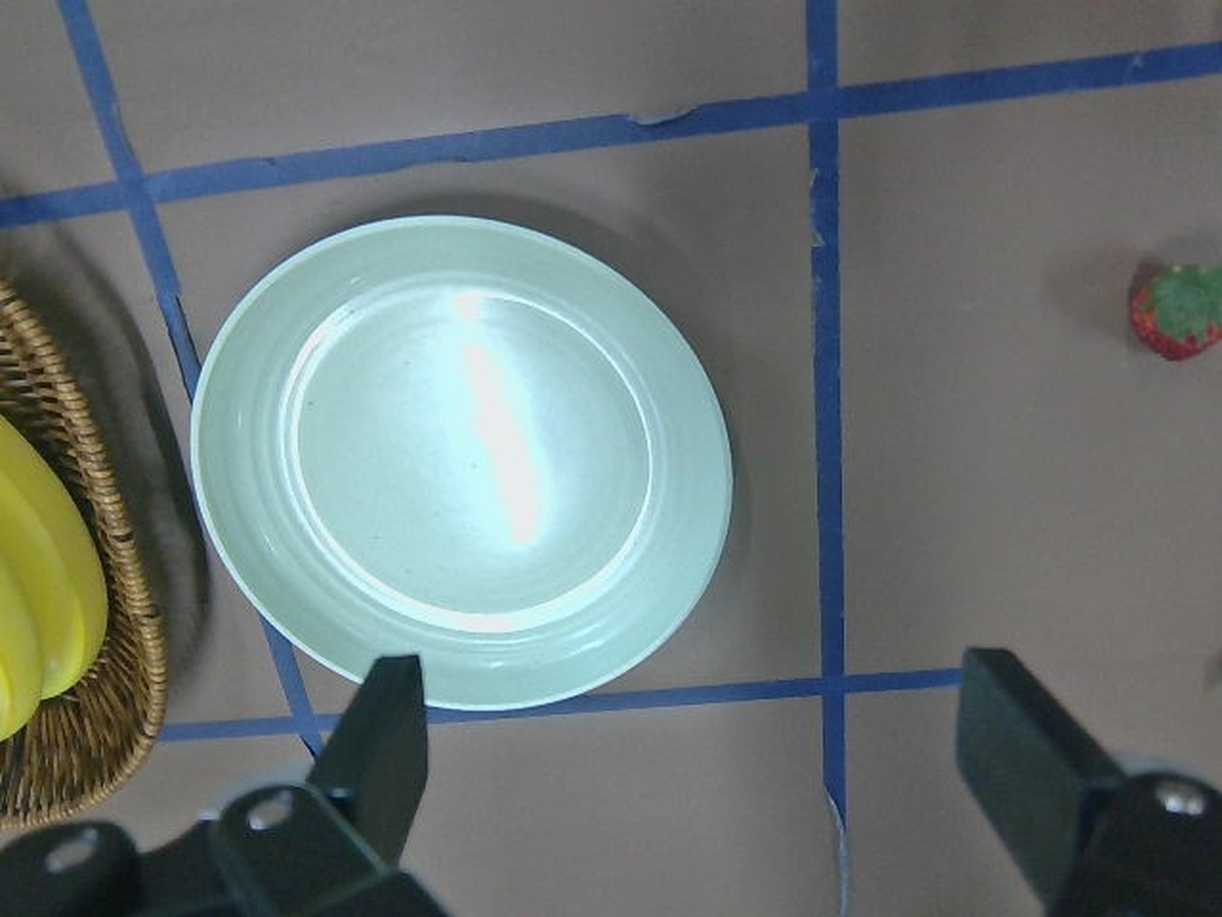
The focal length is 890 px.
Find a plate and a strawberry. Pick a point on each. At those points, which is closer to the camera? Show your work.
Plate: pixel (461, 449), depth ≈ 34.1 cm
Strawberry: pixel (1173, 306), depth ≈ 29.3 cm
Compare the depths: 29.3 < 34.1
Closer to the camera: strawberry
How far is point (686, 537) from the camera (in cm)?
34.1
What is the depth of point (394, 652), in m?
0.368
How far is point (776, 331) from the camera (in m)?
0.325
